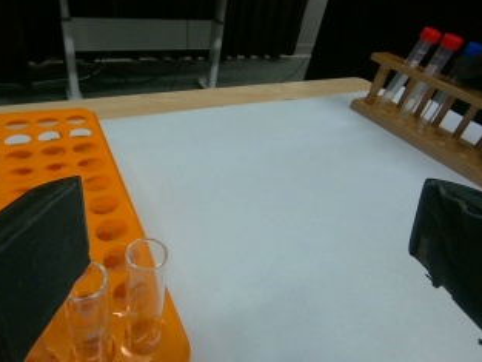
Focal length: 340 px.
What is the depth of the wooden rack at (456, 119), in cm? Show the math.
True size: about 9.2 cm
Endpoints: (439, 161), (470, 87)
Size in the image = sqrt((470 - 439)^2 + (161 - 87)^2) = 80 px
Depth = focal length * true size / size in the image = 340 * 9.2 / 80 = 39.1 cm
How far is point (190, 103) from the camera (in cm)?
49.2
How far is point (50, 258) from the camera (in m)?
0.071
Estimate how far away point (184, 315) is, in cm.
21.1
